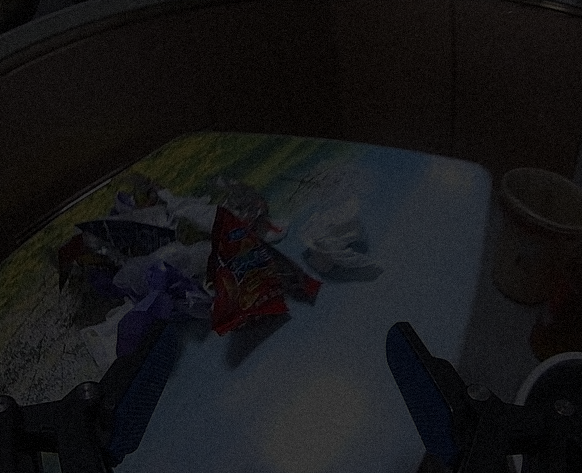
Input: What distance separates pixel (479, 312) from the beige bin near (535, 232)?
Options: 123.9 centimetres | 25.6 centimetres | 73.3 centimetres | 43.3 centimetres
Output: 25.6 centimetres
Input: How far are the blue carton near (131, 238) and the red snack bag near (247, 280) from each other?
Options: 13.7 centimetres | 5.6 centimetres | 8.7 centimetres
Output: 13.7 centimetres
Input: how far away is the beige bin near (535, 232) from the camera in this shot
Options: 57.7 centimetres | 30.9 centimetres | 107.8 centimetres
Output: 57.7 centimetres
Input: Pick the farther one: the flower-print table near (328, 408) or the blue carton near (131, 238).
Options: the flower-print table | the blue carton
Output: the blue carton
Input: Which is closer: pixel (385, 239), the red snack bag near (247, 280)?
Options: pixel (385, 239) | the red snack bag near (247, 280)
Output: the red snack bag near (247, 280)
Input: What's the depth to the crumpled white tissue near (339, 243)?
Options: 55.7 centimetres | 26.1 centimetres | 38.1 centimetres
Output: 26.1 centimetres
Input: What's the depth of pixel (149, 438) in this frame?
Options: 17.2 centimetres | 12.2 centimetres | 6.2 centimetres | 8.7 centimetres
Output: 17.2 centimetres
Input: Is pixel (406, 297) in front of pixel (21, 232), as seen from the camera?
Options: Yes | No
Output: Yes
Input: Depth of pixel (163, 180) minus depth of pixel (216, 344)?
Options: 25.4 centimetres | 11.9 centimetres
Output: 25.4 centimetres
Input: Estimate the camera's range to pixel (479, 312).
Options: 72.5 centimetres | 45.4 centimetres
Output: 72.5 centimetres
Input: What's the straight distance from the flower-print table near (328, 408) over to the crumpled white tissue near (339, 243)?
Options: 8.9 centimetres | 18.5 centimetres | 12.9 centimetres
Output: 12.9 centimetres
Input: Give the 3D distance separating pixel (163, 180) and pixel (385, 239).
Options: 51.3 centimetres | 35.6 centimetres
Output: 35.6 centimetres
